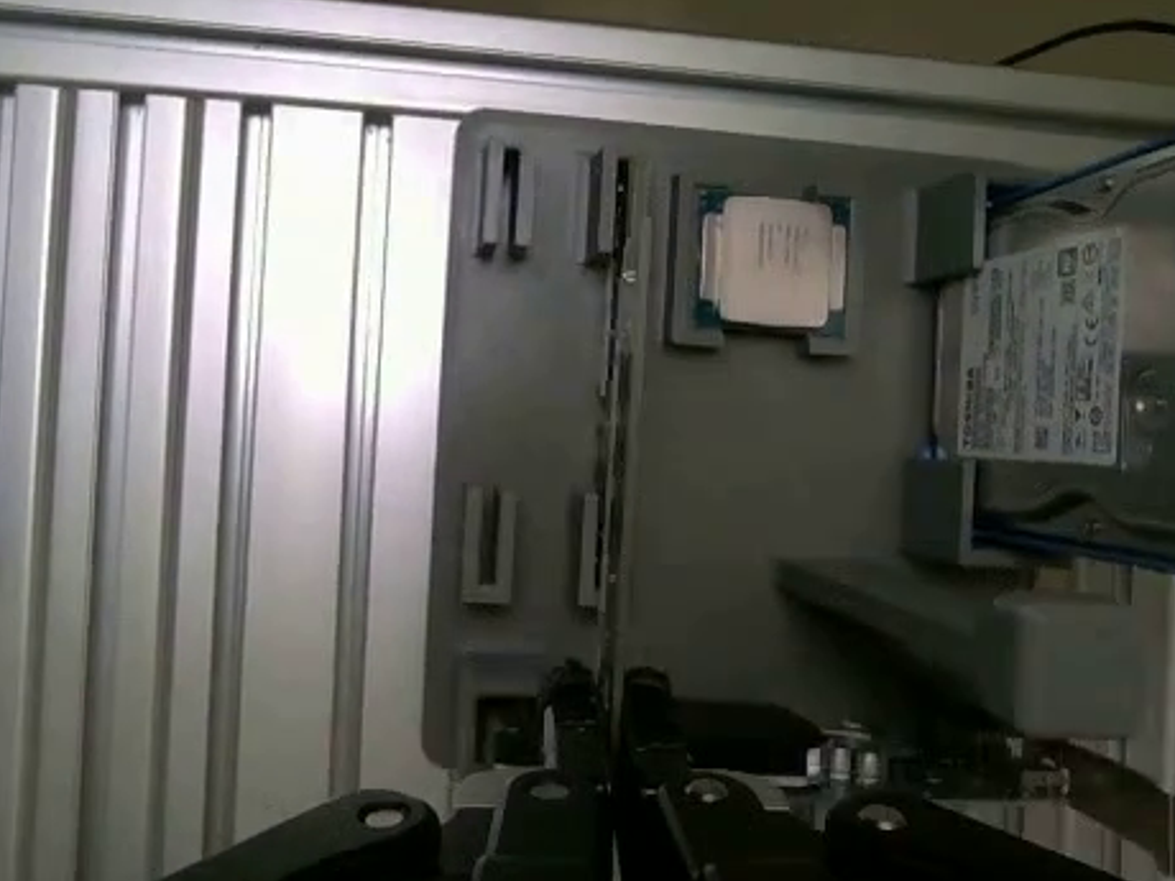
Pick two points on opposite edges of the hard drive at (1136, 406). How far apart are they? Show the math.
True size ~ 10.4 cm
Edge pixels: (1132, 154), (1139, 560)
Apparent size = sqrt((1139 - 1132)**2 + (560 - 154)**2) = 406 px
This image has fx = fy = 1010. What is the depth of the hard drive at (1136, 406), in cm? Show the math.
Distance from the camera = focal length * true size / apparent size = 1010 * 10.4 / 406 = 25.9 cm
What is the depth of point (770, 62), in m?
0.349
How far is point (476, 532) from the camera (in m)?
0.310
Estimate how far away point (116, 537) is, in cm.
32.1
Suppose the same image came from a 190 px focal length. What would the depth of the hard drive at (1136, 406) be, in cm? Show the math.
Distance from the camera = focal length * true size / apparent size = 190 * 10.4 / 406 = 4.9 cm
